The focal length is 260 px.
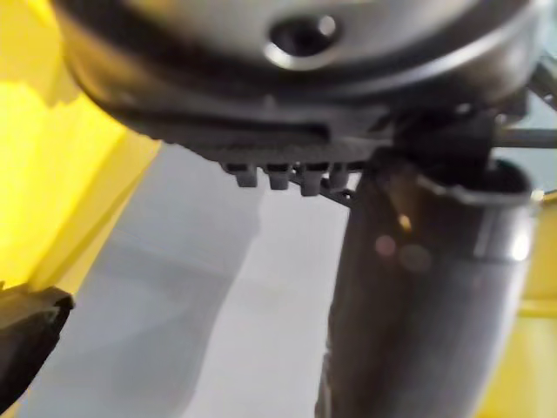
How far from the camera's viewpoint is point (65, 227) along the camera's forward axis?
296 mm

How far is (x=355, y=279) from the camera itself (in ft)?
0.203

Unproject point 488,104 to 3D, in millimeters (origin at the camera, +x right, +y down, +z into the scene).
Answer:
(36, -21, 47)

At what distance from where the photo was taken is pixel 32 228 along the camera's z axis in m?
0.237

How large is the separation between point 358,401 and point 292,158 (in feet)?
0.213

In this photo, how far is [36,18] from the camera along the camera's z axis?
6.12 inches

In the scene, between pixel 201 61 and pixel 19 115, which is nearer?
pixel 201 61

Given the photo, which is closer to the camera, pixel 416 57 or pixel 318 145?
pixel 416 57

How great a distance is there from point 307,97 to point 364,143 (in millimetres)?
18

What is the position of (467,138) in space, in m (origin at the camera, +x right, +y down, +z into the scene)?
(0.034, -0.016, 0.050)

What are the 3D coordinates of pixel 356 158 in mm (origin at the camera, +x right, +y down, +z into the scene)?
(17, -17, 66)

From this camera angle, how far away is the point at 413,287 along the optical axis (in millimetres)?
50

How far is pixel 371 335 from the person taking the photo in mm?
58

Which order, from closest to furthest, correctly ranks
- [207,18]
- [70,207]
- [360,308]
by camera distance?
[207,18], [360,308], [70,207]

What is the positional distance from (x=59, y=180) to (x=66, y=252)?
0.373 feet

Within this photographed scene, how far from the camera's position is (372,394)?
0.061 metres

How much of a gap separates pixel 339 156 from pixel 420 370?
0.052 m

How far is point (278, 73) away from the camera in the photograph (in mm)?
45

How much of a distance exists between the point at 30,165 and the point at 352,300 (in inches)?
10.77

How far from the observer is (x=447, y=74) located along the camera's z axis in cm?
4.3

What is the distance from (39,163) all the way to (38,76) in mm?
72

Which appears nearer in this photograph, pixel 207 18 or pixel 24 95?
pixel 207 18

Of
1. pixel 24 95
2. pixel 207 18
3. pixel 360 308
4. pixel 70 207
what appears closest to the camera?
pixel 207 18
